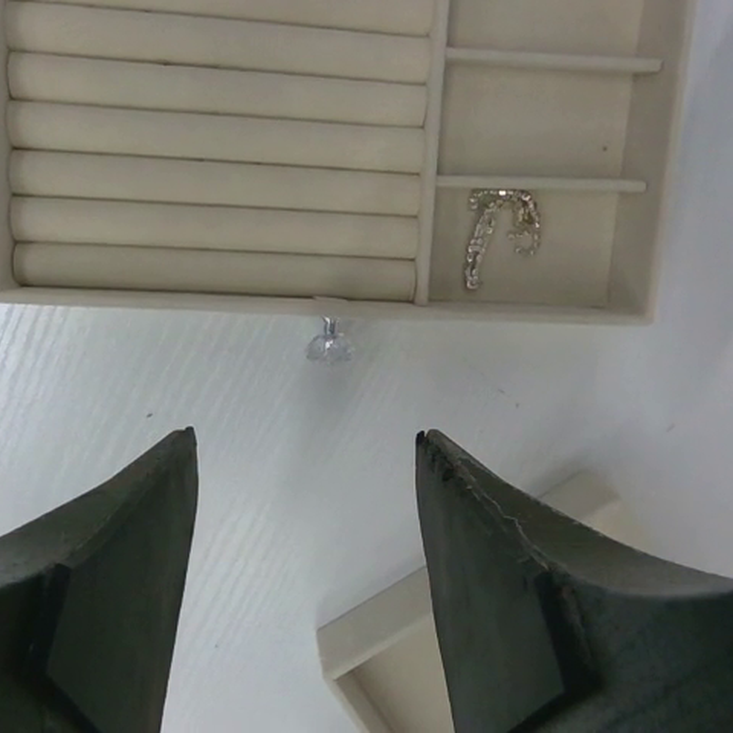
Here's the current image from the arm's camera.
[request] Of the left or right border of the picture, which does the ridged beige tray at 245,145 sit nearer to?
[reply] Left
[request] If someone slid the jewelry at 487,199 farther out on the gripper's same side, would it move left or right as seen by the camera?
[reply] Right
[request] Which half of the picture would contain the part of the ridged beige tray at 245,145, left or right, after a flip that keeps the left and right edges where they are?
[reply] Left
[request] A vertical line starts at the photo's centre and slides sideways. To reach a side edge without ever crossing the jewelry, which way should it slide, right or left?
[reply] Left
